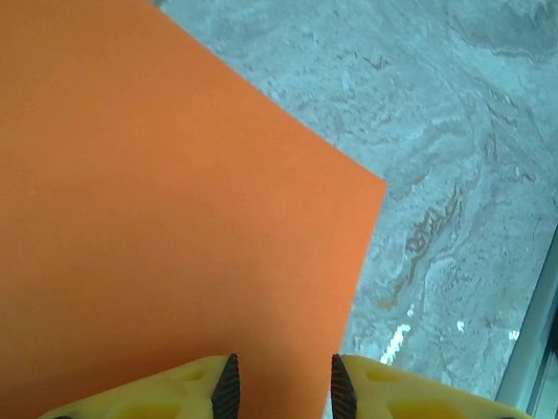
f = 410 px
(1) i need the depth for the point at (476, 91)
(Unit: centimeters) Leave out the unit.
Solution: 20.8
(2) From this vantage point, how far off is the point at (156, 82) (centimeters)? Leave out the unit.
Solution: 9.6
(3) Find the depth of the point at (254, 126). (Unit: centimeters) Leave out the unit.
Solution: 11.1
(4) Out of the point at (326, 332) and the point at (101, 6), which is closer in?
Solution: point at (101, 6)
